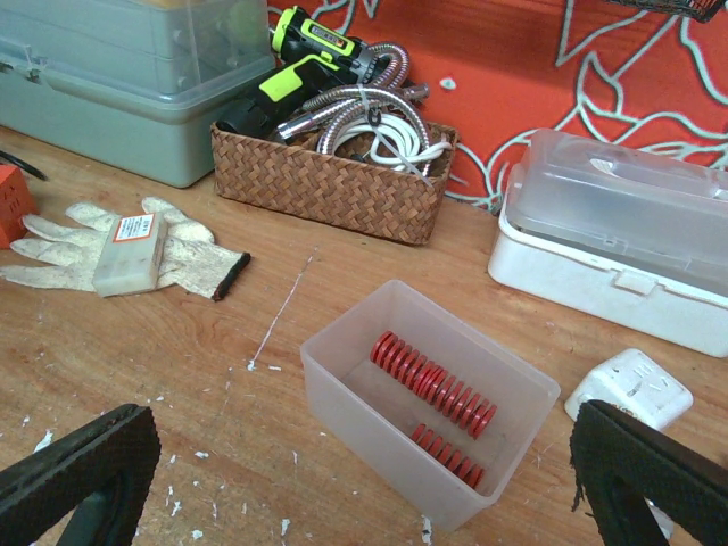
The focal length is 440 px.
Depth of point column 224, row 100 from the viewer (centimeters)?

about 50.5 centimeters

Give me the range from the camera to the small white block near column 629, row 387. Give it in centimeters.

about 32.0 centimeters

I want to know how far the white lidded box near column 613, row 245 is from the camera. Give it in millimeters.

about 407 millimeters

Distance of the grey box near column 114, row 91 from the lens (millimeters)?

about 452 millimeters

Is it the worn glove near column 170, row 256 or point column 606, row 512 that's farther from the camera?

the worn glove near column 170, row 256

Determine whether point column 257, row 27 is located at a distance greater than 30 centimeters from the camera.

yes

